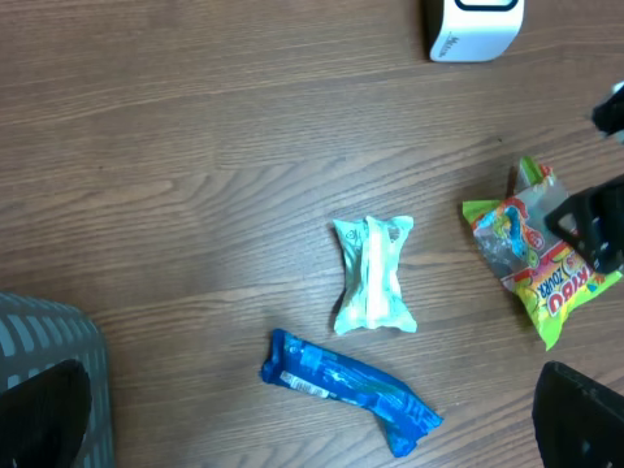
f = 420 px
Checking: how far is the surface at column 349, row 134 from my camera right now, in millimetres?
I'd say 474mm.
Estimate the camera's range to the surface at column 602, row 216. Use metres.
About 0.31m.
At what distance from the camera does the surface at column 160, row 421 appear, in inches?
I'd estimate 16in.
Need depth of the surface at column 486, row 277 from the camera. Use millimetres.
Maybe 471mm.
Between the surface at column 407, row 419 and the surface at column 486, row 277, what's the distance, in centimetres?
Roughly 18cm.
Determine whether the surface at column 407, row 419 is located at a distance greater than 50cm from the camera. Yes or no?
No
